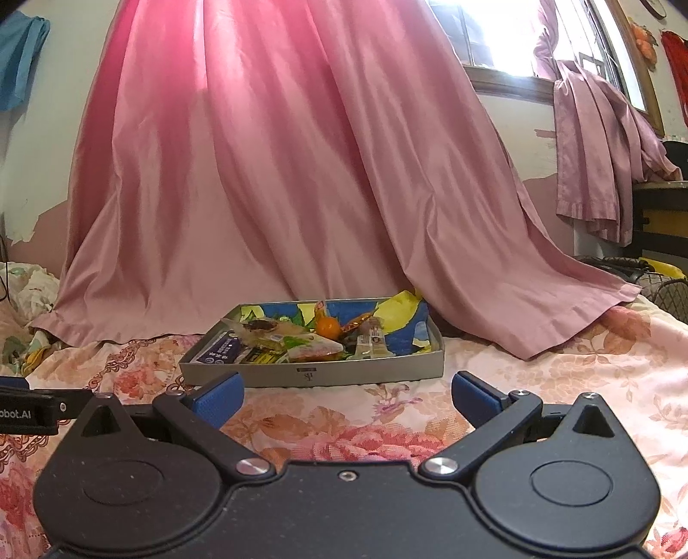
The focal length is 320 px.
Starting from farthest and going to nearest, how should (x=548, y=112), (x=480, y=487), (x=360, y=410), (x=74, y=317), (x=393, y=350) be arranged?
1. (x=548, y=112)
2. (x=74, y=317)
3. (x=393, y=350)
4. (x=360, y=410)
5. (x=480, y=487)

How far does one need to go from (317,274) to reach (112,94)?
2.305 ft

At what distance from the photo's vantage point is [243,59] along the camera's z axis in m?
0.526

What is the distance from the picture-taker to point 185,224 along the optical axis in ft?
2.196

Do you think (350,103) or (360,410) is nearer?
(360,410)

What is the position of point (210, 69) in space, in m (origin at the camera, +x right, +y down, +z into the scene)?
(-0.300, -0.492, 0.523)

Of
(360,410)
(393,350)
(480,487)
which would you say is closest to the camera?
(480,487)

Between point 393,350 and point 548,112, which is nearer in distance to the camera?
point 393,350

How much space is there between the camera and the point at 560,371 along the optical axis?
1.057ft

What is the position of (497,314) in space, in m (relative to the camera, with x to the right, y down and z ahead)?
(0.210, 0.025, 0.418)

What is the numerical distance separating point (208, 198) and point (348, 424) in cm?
61.6

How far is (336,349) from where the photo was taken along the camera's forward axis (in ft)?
1.362

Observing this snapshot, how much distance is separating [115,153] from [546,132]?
3.410 feet

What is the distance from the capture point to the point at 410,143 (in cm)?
53.4

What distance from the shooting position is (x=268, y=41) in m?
0.530

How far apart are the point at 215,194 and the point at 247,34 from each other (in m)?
0.397

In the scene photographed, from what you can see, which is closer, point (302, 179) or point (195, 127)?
point (302, 179)

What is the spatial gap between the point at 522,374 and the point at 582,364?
8.4 cm

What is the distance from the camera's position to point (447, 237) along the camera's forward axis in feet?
1.727

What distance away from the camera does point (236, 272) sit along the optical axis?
68.6 centimetres

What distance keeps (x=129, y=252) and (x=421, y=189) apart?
622mm

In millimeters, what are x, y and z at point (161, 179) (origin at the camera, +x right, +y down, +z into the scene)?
(-425, -267, 609)

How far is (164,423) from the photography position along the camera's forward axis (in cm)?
7.4
